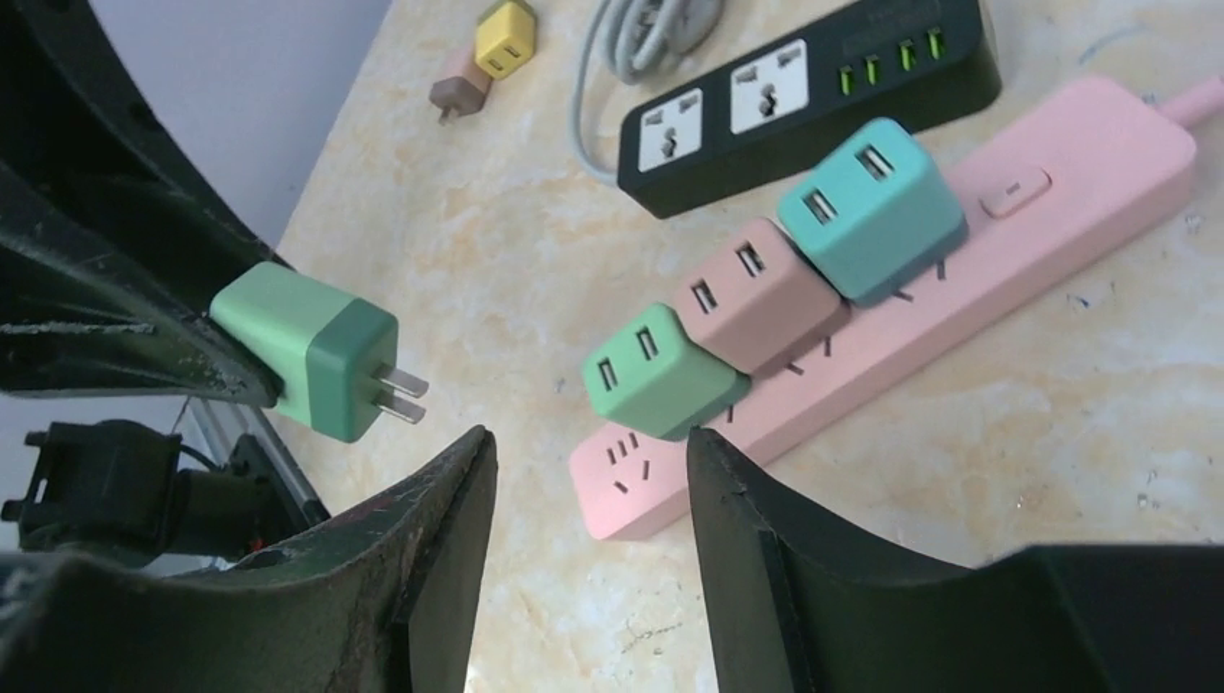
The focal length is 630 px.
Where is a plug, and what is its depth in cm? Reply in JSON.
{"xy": [316, 332], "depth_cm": 16.8}
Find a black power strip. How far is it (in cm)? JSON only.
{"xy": [889, 58], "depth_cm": 22.6}
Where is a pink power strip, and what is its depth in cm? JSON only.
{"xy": [1081, 176], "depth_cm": 17.7}
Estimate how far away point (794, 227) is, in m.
0.180
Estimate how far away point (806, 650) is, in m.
0.065
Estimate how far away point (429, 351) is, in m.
0.422
